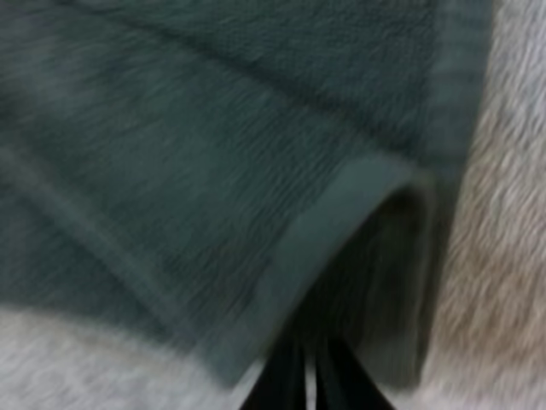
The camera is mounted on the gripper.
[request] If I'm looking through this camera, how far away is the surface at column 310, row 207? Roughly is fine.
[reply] The estimated depth of the surface at column 310, row 207 from the camera is 0.13 metres.
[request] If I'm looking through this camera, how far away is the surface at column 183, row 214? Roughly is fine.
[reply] The estimated depth of the surface at column 183, row 214 from the camera is 0.14 metres.
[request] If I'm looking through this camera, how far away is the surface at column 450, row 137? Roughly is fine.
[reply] The estimated depth of the surface at column 450, row 137 from the camera is 0.13 metres.
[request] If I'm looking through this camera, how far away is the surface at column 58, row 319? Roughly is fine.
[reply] The estimated depth of the surface at column 58, row 319 from the camera is 0.16 metres.
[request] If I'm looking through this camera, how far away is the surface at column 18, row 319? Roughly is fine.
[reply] The estimated depth of the surface at column 18, row 319 from the camera is 0.17 metres.
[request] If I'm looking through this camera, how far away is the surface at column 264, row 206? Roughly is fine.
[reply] The estimated depth of the surface at column 264, row 206 from the camera is 0.14 metres.
